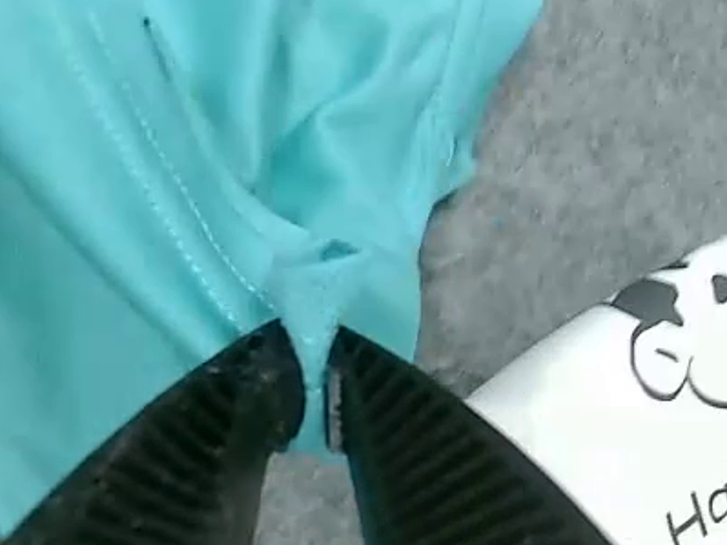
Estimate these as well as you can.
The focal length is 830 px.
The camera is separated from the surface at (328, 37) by 0.222 m.
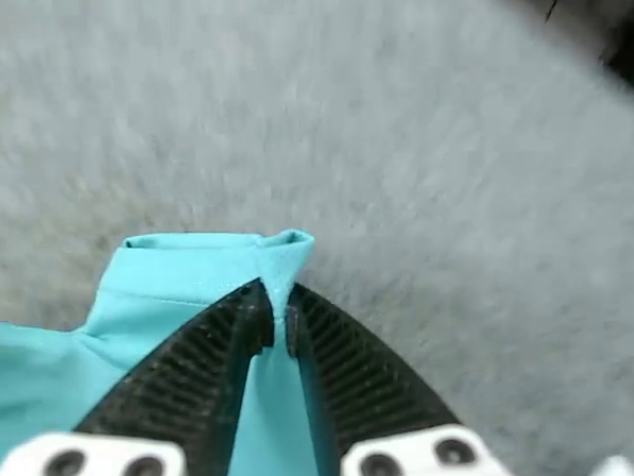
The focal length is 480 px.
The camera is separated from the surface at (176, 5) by 0.300 m.
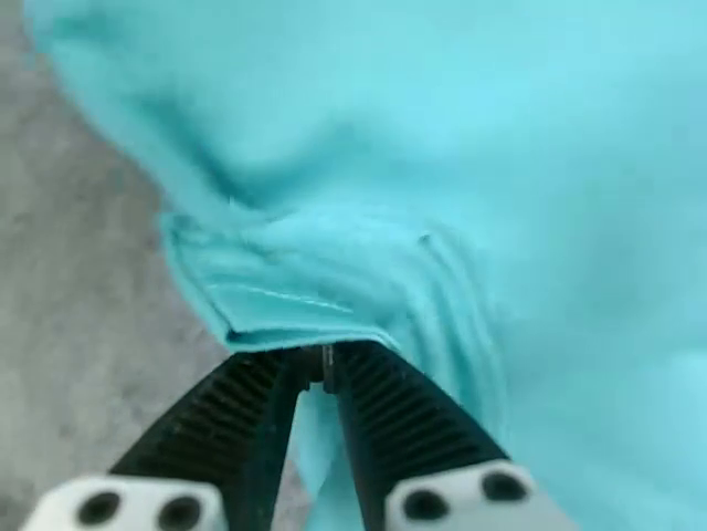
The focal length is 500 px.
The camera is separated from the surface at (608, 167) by 0.115 m.
